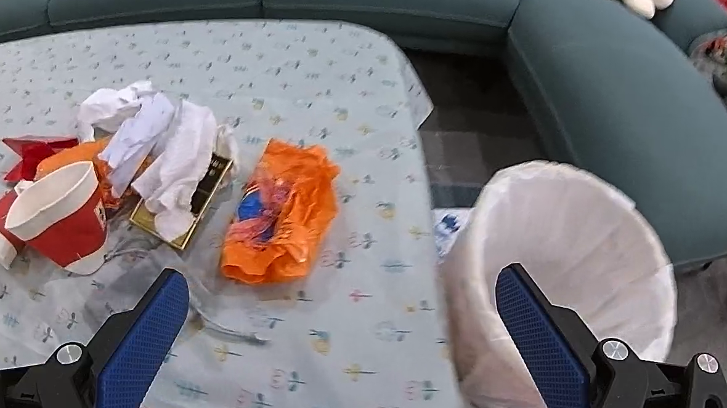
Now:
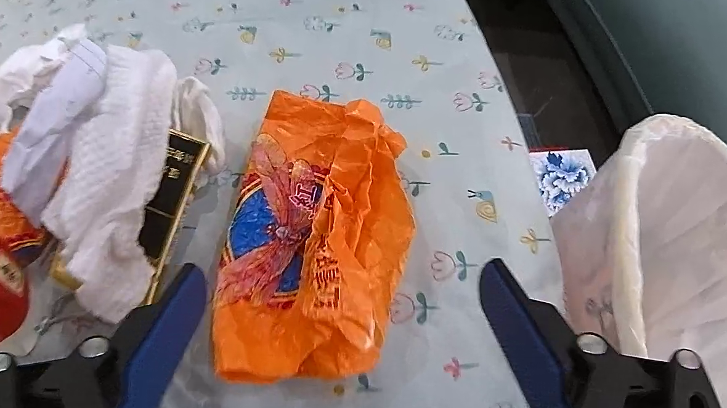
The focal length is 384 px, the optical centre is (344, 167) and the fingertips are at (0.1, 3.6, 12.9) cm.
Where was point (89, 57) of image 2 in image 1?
[161, 104]
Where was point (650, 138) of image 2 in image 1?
[518, 176]
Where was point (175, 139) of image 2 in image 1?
[214, 155]
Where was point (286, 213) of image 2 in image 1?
[270, 203]
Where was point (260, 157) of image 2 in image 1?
[259, 174]
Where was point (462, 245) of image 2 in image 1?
[369, 230]
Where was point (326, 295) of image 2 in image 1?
[284, 234]
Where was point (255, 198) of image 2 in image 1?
[254, 194]
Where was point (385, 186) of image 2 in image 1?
[326, 192]
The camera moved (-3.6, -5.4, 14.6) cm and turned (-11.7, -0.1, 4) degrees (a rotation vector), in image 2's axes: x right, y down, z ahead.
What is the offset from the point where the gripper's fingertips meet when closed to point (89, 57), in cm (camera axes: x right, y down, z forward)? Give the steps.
In image 1: (161, 104)
Lens distortion: too large to triangulate
Estimated depth ≈ 18.1 cm
Right of the camera ≈ -14.9 cm
Down from the camera ≈ -6.4 cm
Offset = (right, down, depth) - fingertips = (-14.9, -6.4, 18.1) - (0.1, 3.6, 12.9) = (-15.0, -10.0, 5.2) cm
Between the fingers? no
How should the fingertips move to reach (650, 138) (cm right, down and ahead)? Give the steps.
In image 1: (518, 176)
Lens distortion: too large to triangulate
Estimated depth ≈ 19.5 cm
Right of the camera ≈ 20.5 cm
Down from the camera ≈ -1.9 cm
Offset = (right, down, depth) - fingertips = (20.5, -1.9, 19.5) - (0.1, 3.6, 12.9) = (20.4, -5.5, 6.6) cm
Between the fingers? no
